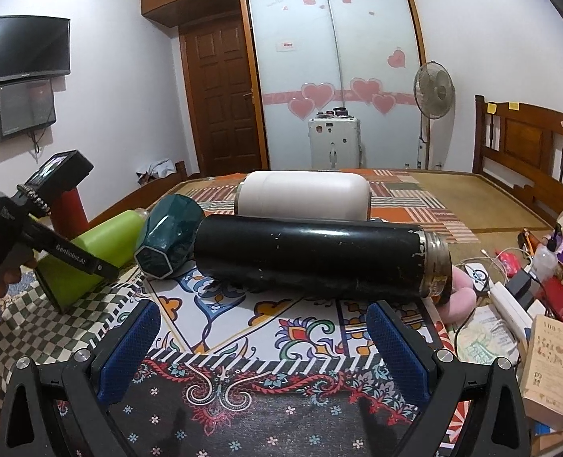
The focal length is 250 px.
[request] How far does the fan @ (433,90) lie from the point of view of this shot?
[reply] 123.9 centimeters
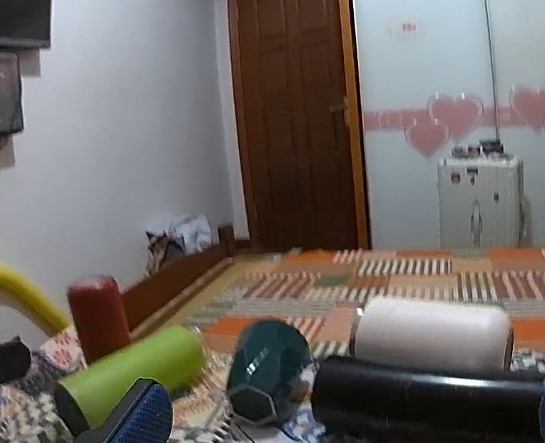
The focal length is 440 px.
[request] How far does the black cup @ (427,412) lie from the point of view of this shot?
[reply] 27.2 centimeters
